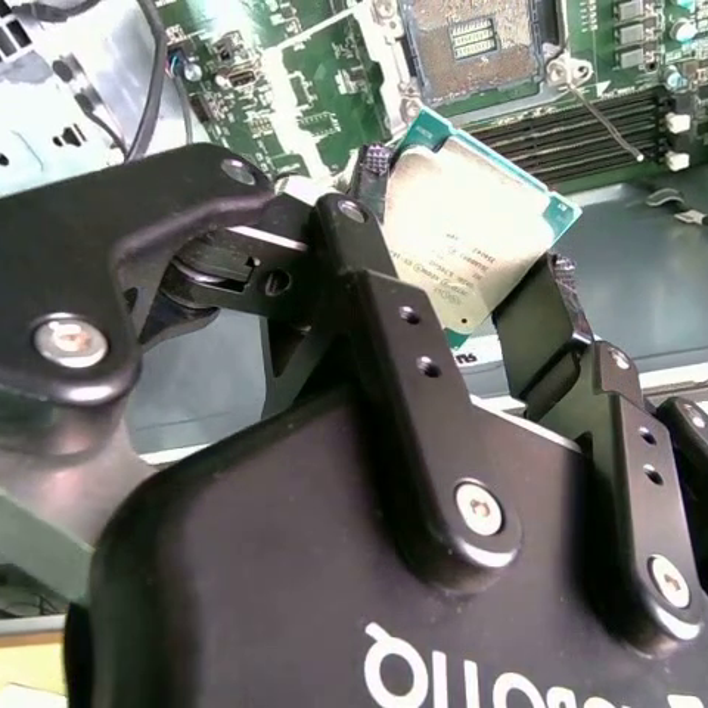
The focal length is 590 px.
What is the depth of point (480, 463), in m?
0.07
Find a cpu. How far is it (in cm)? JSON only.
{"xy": [465, 236], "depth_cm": 14.9}
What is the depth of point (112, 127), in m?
0.30
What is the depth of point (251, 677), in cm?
4.9
